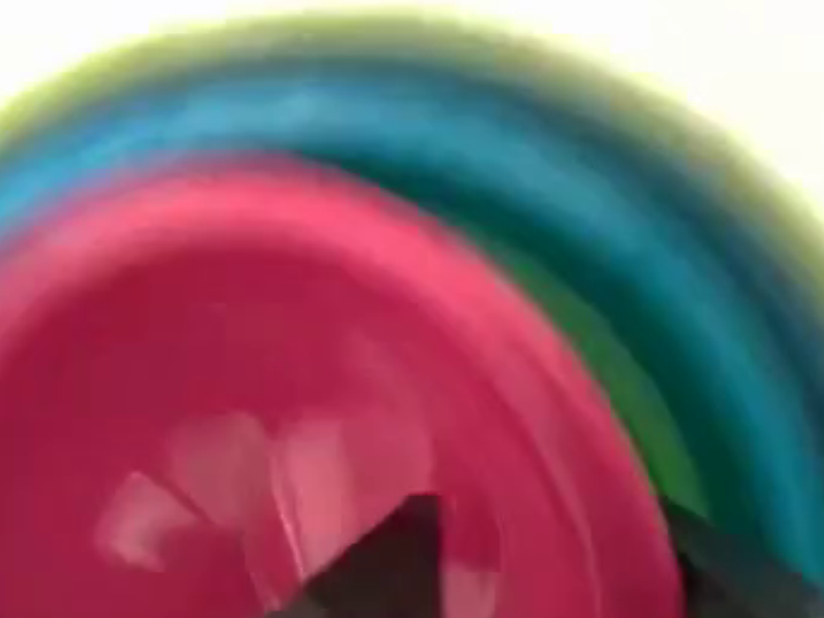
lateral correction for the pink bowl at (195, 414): left
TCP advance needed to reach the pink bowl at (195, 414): 1 centimeter
